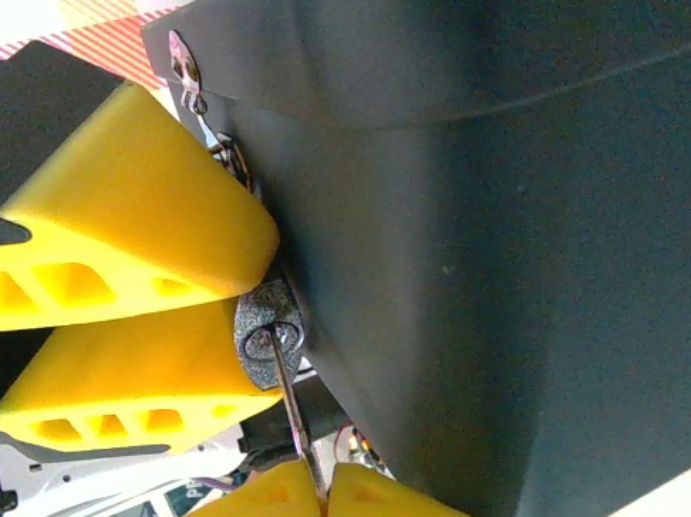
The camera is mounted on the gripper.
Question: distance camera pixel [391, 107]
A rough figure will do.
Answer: 0.06 m

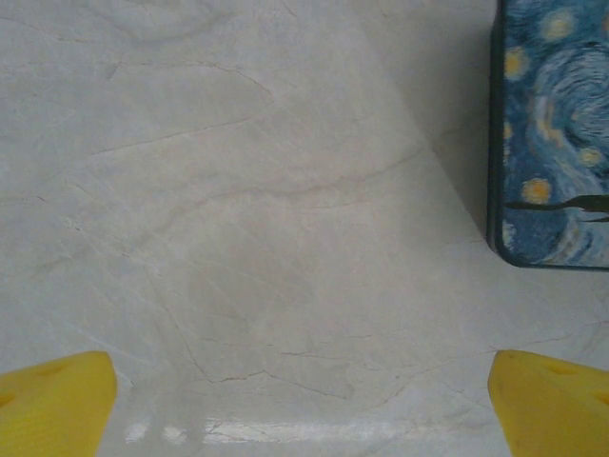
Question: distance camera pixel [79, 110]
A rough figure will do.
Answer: 0.23 m

